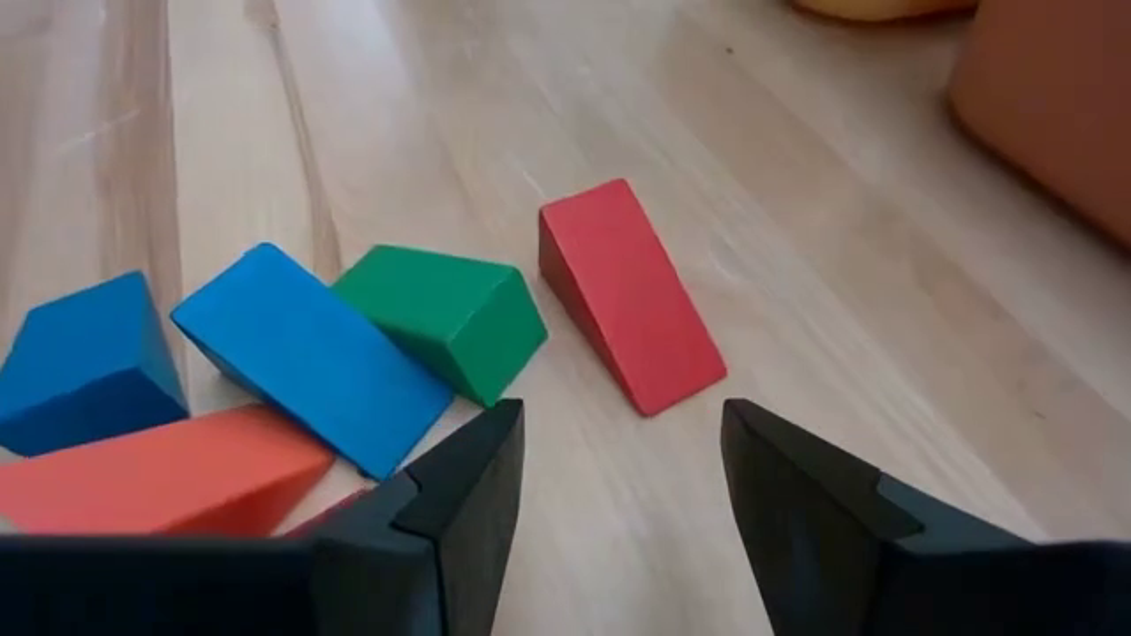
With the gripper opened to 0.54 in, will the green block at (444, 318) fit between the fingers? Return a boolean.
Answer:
false
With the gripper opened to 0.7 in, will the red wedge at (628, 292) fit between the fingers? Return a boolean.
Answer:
false
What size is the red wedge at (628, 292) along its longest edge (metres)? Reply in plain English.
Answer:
From one end to the other, the red wedge at (628, 292) is roughly 0.065 m.
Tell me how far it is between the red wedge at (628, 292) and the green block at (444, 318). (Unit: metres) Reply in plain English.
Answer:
Between the red wedge at (628, 292) and the green block at (444, 318), the distance is 0.050 m.
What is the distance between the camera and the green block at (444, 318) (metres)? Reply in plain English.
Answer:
The z-distance from the camera to the green block at (444, 318) is 0.143 m.
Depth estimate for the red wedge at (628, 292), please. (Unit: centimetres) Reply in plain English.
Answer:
The red wedge at (628, 292) is at a depth of 15.9 cm.
